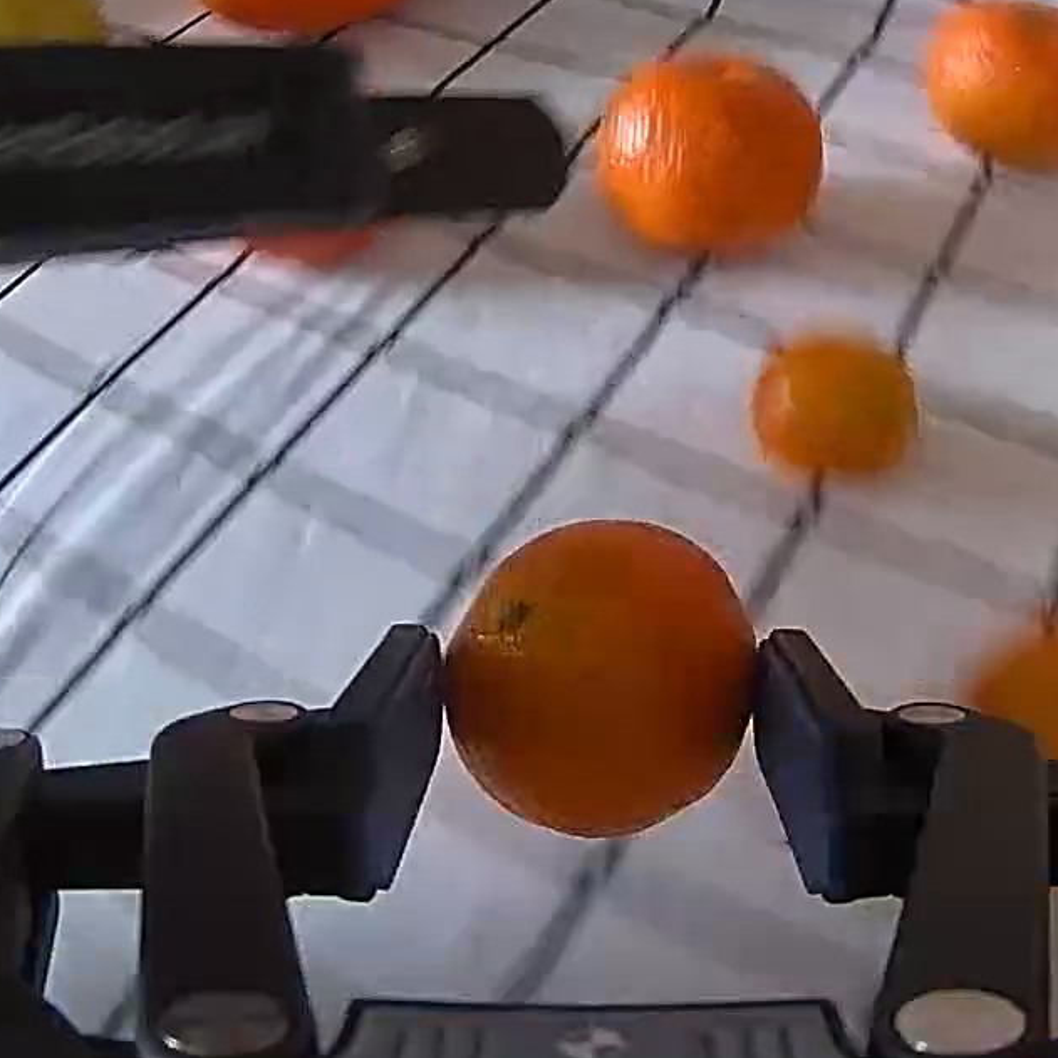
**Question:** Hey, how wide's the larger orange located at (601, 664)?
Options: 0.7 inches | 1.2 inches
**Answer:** 1.2 inches

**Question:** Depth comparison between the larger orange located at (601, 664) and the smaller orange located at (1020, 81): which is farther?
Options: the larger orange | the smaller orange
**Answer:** the smaller orange

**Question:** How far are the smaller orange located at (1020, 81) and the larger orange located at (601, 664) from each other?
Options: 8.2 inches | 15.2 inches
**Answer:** 8.2 inches

